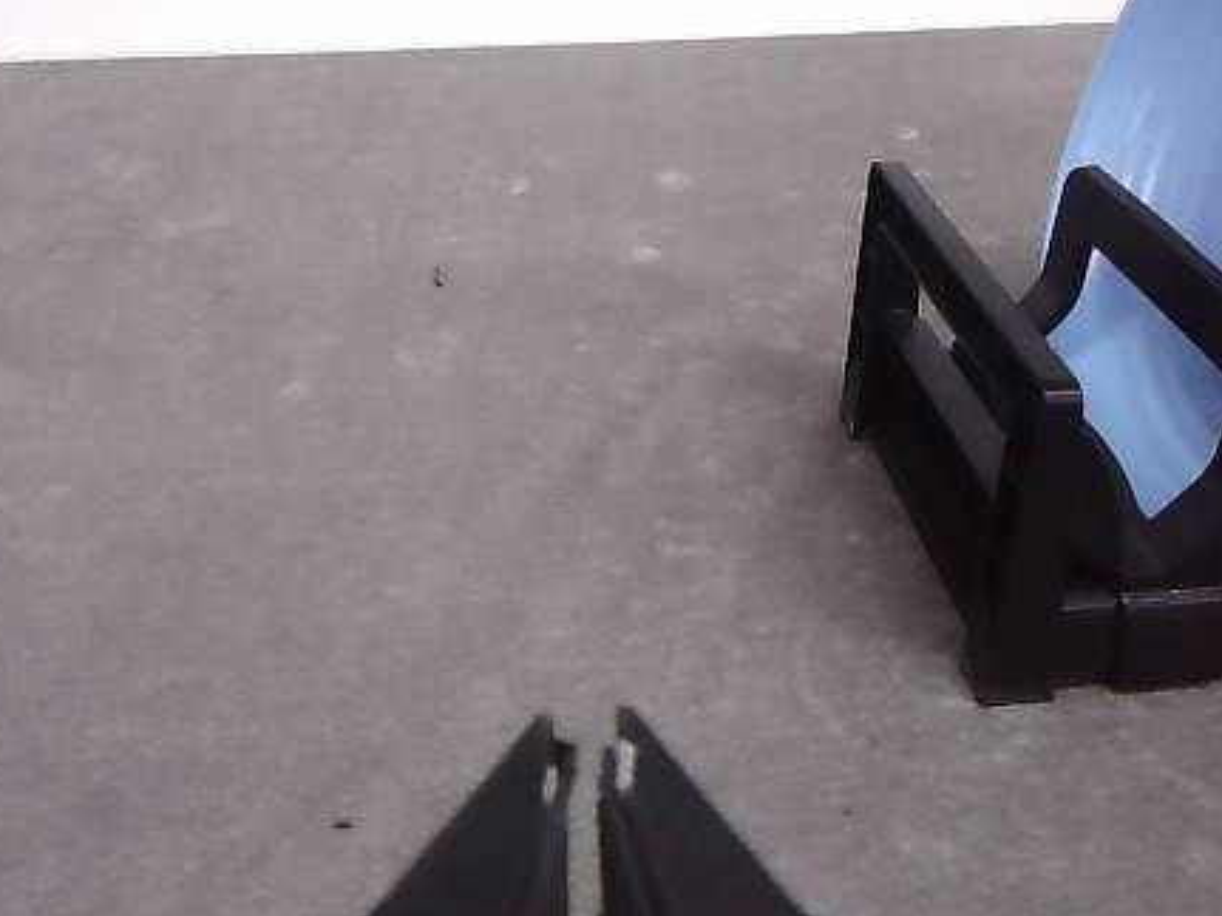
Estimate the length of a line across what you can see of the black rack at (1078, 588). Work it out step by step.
Actual span ≈ 12.1 cm
Edges: (1119, 185), (1166, 685)
Apparent span = √((1166 − 1119)² + (685 − 185)²) = 502 px
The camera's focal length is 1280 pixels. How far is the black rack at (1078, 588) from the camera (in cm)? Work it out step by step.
Distance from the camera = focal length × actual span ÷ apparent span = 1280 × 12.1 ÷ 502 = 30.9 cm
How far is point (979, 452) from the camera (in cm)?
29.6
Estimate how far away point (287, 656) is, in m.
0.302
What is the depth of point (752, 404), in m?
0.389
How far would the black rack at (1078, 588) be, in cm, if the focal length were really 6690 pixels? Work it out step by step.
Distance from the camera = focal length × actual span ÷ apparent span = 6690 × 12.1 ÷ 502 = 161.3 cm
